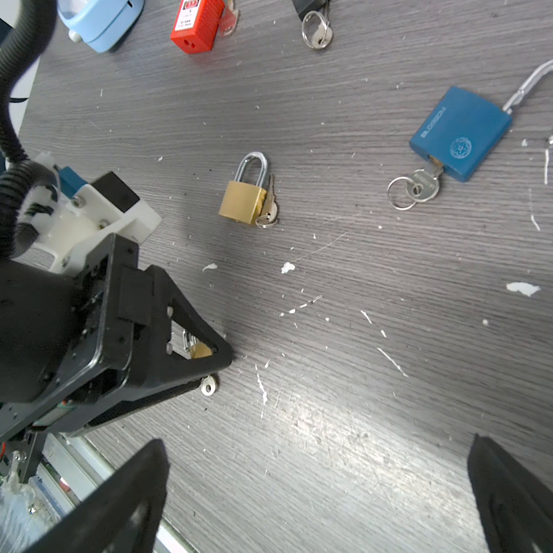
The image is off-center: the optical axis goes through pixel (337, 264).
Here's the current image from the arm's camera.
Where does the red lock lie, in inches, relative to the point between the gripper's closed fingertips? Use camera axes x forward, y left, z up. (7.5, 4.2, 10.2)
